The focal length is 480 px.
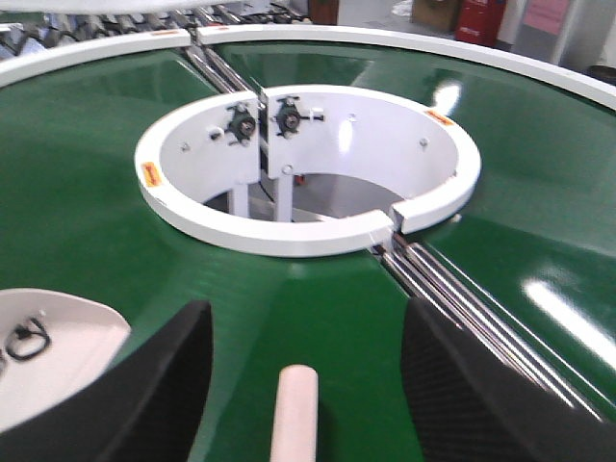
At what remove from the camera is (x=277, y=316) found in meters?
0.61

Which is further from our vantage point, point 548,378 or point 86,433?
point 548,378

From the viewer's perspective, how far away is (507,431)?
0.07 meters

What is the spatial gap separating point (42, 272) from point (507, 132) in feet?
3.17

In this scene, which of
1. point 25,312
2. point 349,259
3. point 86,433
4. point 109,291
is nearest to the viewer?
point 86,433

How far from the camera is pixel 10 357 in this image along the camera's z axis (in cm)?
53.8

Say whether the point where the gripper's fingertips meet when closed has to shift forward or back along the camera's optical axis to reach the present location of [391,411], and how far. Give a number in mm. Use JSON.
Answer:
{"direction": "forward", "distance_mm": 387}

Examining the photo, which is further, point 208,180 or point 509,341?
point 208,180

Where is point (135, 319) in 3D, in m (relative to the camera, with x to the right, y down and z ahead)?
(-0.214, 0.129, 0.594)

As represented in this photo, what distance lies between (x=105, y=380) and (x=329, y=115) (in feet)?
3.65

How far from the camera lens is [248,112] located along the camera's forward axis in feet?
3.56

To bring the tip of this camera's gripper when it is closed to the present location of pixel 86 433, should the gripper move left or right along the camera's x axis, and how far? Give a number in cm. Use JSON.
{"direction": "left", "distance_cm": 3.0}

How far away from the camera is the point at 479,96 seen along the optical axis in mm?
1259

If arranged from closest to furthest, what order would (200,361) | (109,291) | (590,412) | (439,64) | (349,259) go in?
(200,361)
(590,412)
(109,291)
(349,259)
(439,64)

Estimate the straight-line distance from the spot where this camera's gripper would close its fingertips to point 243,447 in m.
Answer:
0.41

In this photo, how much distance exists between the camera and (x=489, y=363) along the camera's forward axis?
88 millimetres

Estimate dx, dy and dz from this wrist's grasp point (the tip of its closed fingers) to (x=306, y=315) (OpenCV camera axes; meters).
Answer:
(-0.001, 0.098, 0.490)

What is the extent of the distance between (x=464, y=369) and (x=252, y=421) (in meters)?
0.46

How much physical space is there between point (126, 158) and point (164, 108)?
24.1 cm

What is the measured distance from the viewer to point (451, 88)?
1.30 m

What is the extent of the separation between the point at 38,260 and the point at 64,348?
180 millimetres

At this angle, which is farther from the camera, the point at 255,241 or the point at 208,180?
the point at 208,180

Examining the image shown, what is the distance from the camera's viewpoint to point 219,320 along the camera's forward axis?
597 mm

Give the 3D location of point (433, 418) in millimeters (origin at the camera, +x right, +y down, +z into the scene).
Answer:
(25, 41, 96)

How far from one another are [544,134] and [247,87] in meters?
0.73

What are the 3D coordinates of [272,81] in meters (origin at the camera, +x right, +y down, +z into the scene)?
(-0.094, -0.366, 1.296)

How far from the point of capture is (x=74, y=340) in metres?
0.56
